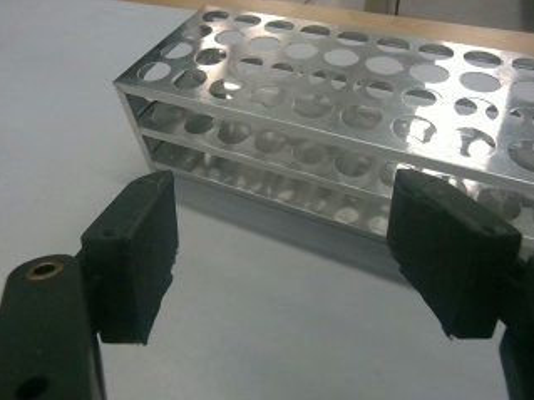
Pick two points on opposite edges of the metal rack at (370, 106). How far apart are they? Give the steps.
Real size ≈ 11.3 cm
Opposite edges: (352, 227), (381, 33)
Size in pixels = √((381 - 352)² + (227 - 33)²) = 196 px
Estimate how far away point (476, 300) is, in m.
0.073
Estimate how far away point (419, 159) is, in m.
0.152
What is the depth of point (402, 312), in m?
0.182
